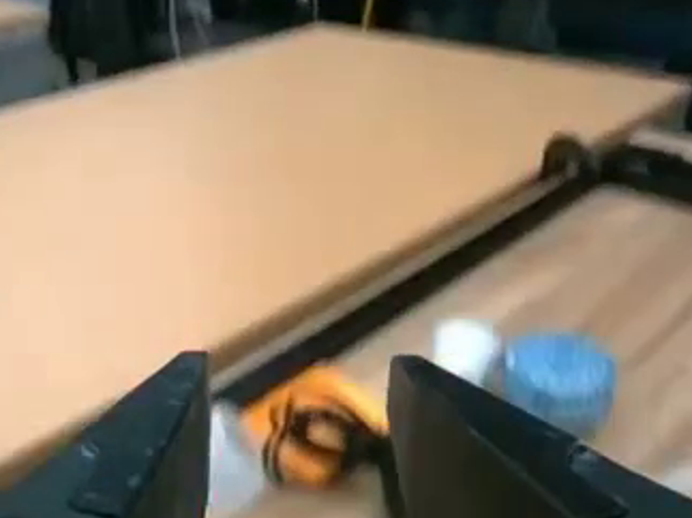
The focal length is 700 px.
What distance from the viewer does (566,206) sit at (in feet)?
2.33

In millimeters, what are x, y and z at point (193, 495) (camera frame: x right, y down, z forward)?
(-19, 30, 85)

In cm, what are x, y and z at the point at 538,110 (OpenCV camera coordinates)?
(24.4, -19.3, 95.7)

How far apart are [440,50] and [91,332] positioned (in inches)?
35.76

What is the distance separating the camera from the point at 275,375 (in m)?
0.47

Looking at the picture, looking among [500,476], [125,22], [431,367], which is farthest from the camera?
[125,22]

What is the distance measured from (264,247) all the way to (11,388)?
0.870ft

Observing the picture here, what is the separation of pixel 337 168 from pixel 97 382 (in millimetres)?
419

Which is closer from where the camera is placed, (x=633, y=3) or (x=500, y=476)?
(x=500, y=476)

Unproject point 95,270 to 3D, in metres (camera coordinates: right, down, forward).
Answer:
(-0.232, 0.011, 0.615)

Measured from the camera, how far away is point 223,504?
1.237 ft

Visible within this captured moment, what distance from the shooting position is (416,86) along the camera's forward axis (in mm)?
1077

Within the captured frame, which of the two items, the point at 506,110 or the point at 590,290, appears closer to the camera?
the point at 590,290

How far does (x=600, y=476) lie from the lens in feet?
0.23

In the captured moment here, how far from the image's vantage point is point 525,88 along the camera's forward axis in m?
1.04

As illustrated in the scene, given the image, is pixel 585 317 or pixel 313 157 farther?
pixel 313 157

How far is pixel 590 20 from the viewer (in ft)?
7.71

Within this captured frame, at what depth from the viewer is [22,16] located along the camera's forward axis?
2053 millimetres

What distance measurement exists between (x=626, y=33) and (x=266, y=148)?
186.3 cm

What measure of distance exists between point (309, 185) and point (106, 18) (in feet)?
4.03

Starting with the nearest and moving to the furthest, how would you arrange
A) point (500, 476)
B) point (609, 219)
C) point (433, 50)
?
1. point (500, 476)
2. point (609, 219)
3. point (433, 50)

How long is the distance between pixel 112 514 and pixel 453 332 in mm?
425

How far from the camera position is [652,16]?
7.553 ft
